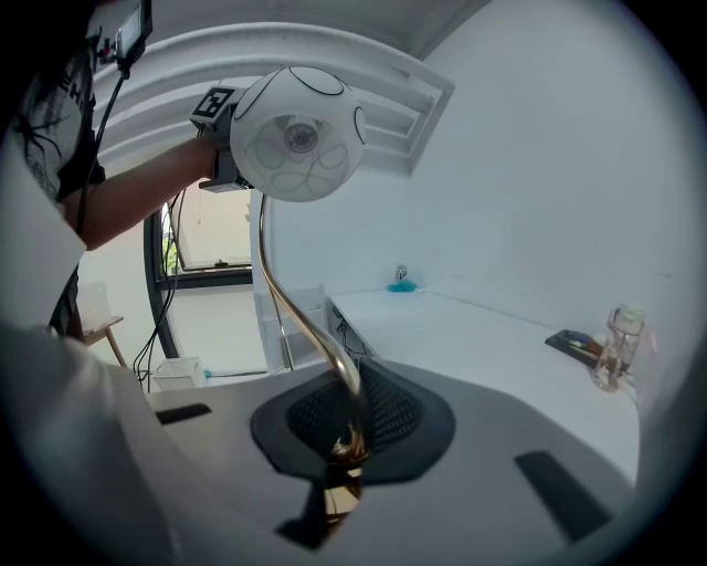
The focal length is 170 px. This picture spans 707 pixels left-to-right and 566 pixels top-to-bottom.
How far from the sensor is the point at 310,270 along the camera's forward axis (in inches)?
35.82

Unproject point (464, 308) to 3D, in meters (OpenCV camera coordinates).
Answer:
(0.487, 0.133, 0.665)

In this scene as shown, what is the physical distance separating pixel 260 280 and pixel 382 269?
71.4cm

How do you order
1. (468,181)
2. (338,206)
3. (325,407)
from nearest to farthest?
(325,407) → (468,181) → (338,206)

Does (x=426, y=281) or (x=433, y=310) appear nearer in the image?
(x=433, y=310)

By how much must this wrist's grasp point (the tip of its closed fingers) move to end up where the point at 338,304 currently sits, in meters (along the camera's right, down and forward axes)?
(-0.073, 0.066, 0.670)

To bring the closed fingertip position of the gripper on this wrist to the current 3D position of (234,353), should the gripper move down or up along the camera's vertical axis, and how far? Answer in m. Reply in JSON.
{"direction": "down", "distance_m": 0.489}

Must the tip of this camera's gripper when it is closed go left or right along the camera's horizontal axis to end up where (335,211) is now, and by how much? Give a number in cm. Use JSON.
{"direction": "left", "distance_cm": 10.9}

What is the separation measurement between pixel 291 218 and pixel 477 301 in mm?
1033

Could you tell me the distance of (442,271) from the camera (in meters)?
0.884

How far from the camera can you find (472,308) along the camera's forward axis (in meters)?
0.663

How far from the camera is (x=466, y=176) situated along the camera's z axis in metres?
0.667

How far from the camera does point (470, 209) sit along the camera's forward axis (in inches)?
27.01

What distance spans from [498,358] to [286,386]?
475mm

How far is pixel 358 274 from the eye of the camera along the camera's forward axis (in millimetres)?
1003

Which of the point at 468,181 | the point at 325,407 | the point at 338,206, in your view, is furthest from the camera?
the point at 338,206

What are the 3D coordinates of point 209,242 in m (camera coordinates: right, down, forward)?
(-1.094, -0.274, 0.998)

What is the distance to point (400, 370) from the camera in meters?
0.087

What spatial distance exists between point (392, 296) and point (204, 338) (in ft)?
4.395

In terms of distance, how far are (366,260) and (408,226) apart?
0.381 metres

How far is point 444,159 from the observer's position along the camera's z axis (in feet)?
2.530

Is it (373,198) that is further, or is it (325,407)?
(373,198)

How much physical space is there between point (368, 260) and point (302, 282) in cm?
41.3

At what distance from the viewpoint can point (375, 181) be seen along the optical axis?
0.958m

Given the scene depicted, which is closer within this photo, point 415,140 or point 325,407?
point 325,407

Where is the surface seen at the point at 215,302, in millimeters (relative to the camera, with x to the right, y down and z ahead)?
(-950, 157, 936)

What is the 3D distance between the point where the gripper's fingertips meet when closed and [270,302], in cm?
74.2
